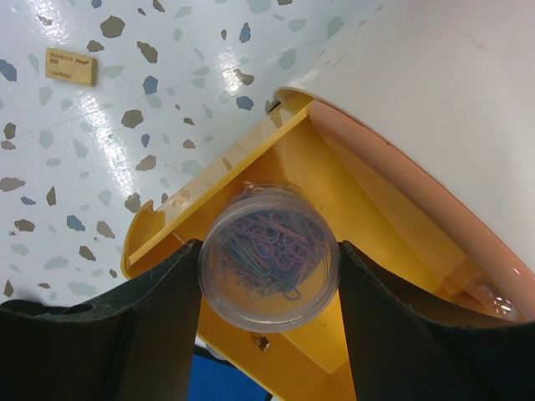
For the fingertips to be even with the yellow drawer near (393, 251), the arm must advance 55 millimetres.
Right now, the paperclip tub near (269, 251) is 15 millimetres from the gripper tips.
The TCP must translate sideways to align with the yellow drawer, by 95 millimetres to the right.
